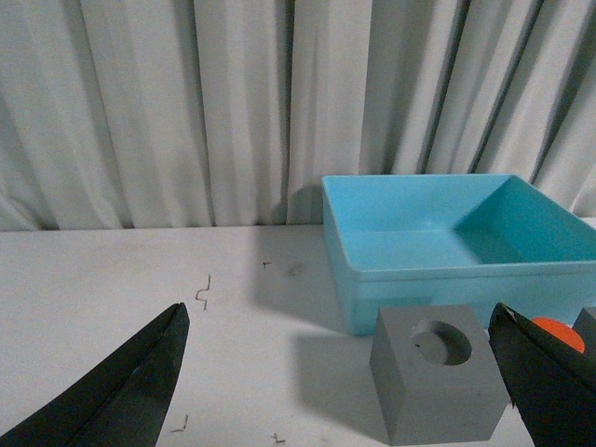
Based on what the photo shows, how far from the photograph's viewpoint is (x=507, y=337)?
9.2 centimetres

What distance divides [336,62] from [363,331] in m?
0.34

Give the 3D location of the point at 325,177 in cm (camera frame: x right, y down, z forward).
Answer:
(4.2, -7.9, 56.9)

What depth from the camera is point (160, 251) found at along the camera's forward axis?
0.57m

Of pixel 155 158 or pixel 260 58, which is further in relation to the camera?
pixel 155 158

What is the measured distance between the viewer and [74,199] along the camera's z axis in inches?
23.05

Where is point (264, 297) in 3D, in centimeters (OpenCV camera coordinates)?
(-4.4, 9.0, 48.8)

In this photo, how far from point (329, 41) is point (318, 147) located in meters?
0.14

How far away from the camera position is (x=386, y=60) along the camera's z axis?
512 millimetres

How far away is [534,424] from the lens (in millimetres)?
84

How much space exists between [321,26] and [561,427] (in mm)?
477

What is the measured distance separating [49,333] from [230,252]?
0.25 m

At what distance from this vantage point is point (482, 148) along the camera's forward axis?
1.997ft

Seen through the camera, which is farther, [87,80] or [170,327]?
[87,80]

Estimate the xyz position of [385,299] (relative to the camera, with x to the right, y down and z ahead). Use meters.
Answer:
(0.093, 0.075, 0.395)

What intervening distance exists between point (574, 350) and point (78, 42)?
583mm

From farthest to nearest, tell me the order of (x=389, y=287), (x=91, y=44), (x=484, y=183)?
(x=484, y=183)
(x=91, y=44)
(x=389, y=287)

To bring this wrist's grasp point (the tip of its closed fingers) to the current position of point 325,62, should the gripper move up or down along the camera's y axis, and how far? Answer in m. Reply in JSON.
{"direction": "up", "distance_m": 0.236}

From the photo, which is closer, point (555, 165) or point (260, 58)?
point (260, 58)

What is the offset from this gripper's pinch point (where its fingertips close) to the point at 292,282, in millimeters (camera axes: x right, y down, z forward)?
(-16, 53, 412)

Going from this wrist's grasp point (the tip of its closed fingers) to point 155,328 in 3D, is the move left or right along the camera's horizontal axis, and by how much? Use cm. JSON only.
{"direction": "left", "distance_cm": 4.2}

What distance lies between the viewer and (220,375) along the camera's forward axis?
385 millimetres

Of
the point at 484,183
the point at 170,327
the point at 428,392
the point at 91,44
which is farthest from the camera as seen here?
the point at 484,183

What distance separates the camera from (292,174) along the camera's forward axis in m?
0.58

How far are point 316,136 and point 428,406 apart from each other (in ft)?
1.24

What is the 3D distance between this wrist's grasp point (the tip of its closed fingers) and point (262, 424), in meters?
0.29

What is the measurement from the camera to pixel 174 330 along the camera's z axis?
3.57 inches
